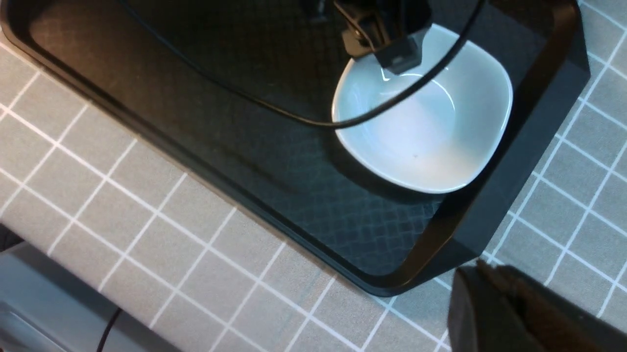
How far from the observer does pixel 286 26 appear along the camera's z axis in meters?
0.369

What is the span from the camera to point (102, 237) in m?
0.340

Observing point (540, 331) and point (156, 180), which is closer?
point (540, 331)

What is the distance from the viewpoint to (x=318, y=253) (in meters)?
0.341

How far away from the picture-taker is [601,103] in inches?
14.67

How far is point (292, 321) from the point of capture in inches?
13.24

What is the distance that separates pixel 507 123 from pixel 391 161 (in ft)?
0.329

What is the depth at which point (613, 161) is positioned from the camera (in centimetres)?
36.6

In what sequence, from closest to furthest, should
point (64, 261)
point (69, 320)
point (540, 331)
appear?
point (540, 331)
point (64, 261)
point (69, 320)

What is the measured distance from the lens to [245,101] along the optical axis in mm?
360

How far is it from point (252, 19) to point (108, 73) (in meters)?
0.123

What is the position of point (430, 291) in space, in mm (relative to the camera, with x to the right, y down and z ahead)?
(83, 83, 344)

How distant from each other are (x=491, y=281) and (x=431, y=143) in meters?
0.267

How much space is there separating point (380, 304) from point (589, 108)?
0.238 metres

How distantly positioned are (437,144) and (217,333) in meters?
0.224

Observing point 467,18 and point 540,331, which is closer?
point 540,331

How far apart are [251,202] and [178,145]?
0.239 ft

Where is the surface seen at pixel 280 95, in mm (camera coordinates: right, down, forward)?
(-34, -72, 361)

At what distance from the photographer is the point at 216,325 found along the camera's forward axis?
334 mm

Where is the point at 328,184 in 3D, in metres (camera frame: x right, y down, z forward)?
(0.005, 0.000, 0.352)

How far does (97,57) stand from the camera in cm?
35.8

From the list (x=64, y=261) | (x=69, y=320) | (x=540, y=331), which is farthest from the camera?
(x=69, y=320)

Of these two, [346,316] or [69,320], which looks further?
[69,320]
